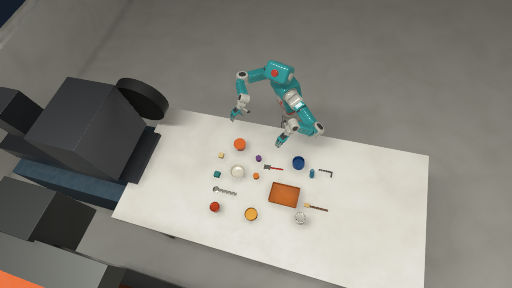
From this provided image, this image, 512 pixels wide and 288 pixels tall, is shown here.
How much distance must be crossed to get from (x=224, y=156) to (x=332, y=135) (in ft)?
4.333

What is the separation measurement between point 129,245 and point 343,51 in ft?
9.897

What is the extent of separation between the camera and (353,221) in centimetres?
176.8

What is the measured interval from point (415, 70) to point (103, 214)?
3.504 meters

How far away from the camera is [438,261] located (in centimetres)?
232.4

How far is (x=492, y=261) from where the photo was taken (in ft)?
7.482

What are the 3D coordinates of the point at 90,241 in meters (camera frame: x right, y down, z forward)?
(-1.518, 0.894, 2.732)

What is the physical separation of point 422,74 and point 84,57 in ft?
13.143

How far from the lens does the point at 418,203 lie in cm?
177.2

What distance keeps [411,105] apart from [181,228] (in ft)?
8.207

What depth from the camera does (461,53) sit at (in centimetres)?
322.7

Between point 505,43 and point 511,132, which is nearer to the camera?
point 511,132

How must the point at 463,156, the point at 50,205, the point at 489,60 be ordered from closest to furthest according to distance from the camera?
the point at 50,205, the point at 463,156, the point at 489,60

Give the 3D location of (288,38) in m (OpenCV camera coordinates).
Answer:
(0.397, -1.289, 3.638)

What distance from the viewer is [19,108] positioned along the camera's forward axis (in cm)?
200.9

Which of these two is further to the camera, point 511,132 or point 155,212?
point 511,132

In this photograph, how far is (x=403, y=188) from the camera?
1.824 m

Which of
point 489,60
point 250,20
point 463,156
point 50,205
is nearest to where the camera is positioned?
point 50,205

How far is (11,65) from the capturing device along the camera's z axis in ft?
9.739

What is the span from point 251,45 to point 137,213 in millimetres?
2489

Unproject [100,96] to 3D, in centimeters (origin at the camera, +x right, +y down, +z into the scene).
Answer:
(-91.9, -28.1, 176.0)

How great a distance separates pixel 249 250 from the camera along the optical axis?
1761 mm

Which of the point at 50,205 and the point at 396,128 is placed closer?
the point at 50,205
